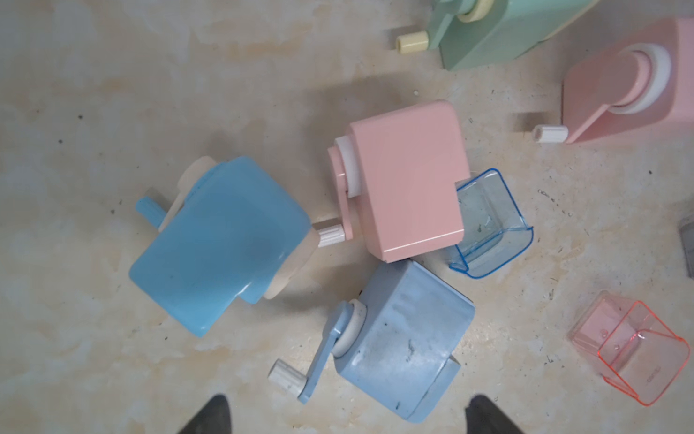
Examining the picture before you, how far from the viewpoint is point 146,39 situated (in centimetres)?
19.7

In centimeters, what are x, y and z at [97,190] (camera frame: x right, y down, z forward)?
(-15.6, -1.5, 19.4)

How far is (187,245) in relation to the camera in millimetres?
150

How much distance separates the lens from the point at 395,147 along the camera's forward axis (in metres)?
0.169

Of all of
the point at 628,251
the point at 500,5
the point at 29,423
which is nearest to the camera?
the point at 500,5

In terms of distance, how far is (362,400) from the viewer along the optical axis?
0.736ft

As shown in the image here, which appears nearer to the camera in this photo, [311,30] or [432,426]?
[311,30]

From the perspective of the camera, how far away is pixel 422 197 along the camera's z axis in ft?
0.561

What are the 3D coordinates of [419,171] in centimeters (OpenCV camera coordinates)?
(3.9, -2.2, 17.0)

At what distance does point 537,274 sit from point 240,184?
22.3cm

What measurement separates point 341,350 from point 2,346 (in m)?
0.210

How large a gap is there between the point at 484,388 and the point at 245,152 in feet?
0.778

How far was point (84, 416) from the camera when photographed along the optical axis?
0.196 m

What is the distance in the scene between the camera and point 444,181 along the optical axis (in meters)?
0.173

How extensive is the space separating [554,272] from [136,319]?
30.0cm

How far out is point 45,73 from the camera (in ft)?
0.618

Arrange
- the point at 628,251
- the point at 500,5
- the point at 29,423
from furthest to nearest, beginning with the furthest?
the point at 628,251
the point at 29,423
the point at 500,5

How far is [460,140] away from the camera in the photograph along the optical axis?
17.6 cm

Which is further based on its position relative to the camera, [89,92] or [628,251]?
[628,251]

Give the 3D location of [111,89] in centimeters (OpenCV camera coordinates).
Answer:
(-14.6, -7.3, 19.4)

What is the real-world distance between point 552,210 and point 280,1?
238 mm

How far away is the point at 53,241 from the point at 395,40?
25.2 centimetres

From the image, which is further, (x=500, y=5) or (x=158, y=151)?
(x=158, y=151)
